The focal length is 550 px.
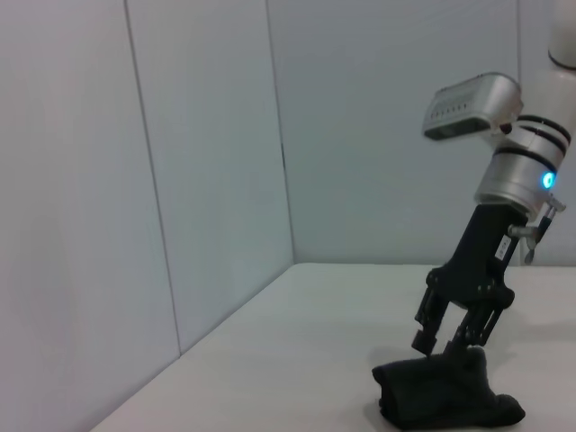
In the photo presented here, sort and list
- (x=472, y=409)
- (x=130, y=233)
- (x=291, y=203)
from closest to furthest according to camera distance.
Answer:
(x=472, y=409), (x=130, y=233), (x=291, y=203)

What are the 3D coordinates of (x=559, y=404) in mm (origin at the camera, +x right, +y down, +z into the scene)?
(257, 172, 513)

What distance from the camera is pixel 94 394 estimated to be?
56.0 cm

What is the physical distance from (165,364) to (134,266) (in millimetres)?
132

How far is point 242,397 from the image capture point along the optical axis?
0.579 m

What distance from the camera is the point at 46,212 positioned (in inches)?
19.86

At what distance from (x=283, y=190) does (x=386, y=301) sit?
300 millimetres

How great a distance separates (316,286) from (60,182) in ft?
1.559

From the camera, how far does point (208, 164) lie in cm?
75.4

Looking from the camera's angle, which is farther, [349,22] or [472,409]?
[349,22]

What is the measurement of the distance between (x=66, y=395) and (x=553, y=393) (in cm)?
46.5

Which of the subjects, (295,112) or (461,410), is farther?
(295,112)

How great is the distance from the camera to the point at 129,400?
1.959ft

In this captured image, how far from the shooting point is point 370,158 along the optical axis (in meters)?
0.936

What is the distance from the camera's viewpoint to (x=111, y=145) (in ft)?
1.903

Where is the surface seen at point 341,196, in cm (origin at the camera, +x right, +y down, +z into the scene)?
(10.5, -3.9, 97.2)

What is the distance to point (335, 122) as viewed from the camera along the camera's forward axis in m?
0.944

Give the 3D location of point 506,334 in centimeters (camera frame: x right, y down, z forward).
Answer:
(26.8, 13.8, 66.2)

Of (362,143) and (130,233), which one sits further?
(362,143)

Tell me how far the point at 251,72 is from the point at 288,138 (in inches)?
5.87

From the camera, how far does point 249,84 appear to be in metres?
0.873

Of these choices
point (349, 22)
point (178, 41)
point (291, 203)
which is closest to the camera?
point (178, 41)

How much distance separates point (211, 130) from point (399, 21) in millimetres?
353
